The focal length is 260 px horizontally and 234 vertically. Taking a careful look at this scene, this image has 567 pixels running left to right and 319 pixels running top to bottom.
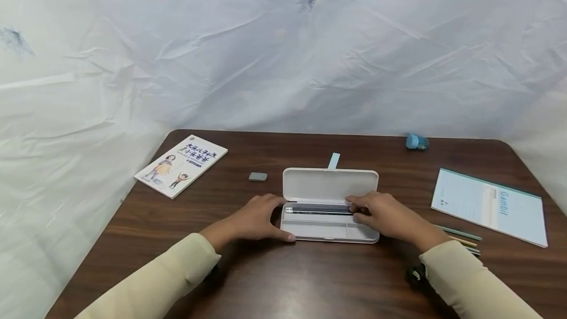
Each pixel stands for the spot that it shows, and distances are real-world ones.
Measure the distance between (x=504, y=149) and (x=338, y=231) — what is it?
1.888 ft

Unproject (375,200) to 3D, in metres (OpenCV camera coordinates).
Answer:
(0.172, 0.085, 0.497)

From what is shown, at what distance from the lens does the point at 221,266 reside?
52.2 centimetres

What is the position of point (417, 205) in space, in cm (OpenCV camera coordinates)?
(30.1, 11.3, 59.7)

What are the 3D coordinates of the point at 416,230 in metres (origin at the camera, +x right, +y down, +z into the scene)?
(0.216, 0.128, 0.433)

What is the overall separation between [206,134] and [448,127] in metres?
0.708

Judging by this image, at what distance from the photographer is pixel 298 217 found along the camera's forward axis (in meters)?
0.585

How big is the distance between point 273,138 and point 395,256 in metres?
0.478

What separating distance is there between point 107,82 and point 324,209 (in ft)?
1.858

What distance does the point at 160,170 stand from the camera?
0.705m

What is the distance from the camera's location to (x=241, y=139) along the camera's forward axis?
82.6 centimetres

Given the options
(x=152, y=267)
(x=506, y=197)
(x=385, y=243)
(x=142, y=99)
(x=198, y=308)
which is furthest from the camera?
(x=142, y=99)

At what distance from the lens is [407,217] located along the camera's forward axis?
1.481 feet

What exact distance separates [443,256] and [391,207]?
11.0 centimetres

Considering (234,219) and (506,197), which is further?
(506,197)

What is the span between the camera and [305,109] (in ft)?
2.341

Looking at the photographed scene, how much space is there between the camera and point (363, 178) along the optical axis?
1.847ft

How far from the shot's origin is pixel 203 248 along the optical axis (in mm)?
417

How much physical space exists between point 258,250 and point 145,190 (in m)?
0.343

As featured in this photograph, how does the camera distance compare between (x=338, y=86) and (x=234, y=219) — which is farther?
(x=338, y=86)

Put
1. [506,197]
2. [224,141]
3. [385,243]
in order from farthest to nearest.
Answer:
[224,141] → [506,197] → [385,243]

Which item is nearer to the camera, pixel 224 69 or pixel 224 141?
pixel 224 69

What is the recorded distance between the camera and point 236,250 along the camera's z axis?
0.550 meters
